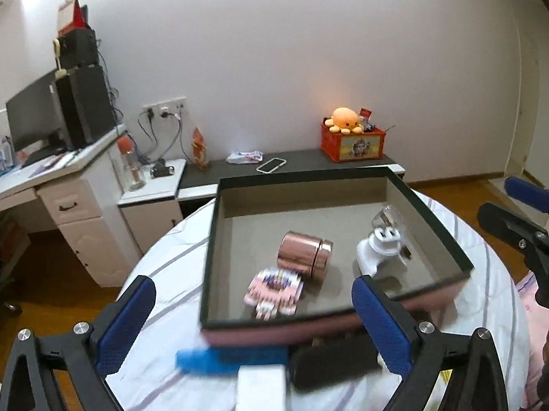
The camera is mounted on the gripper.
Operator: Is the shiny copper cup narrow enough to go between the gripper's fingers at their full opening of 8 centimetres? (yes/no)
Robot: yes
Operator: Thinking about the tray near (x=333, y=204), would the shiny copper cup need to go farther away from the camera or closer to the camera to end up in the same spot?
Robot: farther
